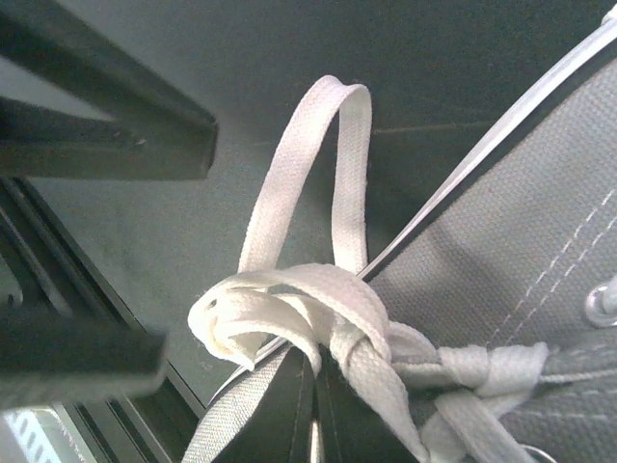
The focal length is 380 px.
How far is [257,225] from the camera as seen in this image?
0.09 metres

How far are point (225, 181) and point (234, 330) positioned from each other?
8.5 centimetres

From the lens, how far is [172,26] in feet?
0.52

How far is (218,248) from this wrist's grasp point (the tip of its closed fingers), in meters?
0.08

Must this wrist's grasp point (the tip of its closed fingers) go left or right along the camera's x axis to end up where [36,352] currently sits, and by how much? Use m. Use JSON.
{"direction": "left", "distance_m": 0.033}

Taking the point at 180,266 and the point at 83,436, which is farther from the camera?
the point at 83,436

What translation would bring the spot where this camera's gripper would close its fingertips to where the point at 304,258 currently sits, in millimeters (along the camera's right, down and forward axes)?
(-3, -24, 41)

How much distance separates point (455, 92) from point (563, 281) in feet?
0.20

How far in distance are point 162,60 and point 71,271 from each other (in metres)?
0.13

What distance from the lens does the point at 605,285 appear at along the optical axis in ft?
0.21

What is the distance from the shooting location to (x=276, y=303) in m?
0.08

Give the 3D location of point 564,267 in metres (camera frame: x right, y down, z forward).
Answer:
(0.049, 0.007, 0.070)

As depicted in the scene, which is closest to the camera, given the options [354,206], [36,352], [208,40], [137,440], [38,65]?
[36,352]

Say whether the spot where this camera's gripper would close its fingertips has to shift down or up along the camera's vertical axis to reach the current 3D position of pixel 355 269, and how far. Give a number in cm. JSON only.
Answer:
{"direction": "up", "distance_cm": 2.2}

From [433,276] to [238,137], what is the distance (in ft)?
0.31

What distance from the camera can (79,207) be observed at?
206 millimetres

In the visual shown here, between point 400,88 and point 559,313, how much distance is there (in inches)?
2.98

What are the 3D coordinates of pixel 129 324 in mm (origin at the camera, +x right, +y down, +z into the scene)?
(-90, 47, 194)

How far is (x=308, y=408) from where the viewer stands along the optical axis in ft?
0.21

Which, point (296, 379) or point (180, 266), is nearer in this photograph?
point (296, 379)

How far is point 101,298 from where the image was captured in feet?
0.67

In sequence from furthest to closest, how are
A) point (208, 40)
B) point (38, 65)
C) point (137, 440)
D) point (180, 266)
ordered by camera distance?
point (137, 440)
point (180, 266)
point (208, 40)
point (38, 65)

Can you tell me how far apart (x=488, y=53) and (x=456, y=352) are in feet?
0.27

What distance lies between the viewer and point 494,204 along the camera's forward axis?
7.7 centimetres

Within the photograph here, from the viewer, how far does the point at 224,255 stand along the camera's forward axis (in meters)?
0.16

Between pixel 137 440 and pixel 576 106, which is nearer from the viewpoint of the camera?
pixel 576 106

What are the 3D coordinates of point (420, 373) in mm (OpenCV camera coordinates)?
(20, 24, 64)
